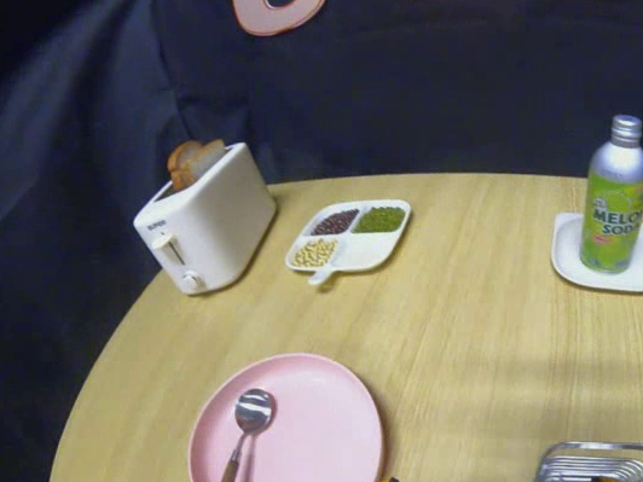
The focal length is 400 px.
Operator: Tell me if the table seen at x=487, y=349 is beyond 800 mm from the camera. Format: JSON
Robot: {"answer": false}
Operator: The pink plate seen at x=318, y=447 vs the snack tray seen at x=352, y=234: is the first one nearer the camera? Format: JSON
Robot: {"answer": true}
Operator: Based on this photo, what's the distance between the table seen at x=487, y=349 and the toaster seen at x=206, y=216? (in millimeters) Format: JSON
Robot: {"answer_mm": 410}
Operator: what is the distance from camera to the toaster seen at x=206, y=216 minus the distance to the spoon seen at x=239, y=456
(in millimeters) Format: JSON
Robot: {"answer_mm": 223}
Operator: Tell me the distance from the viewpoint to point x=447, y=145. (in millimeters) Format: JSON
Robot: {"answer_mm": 728}
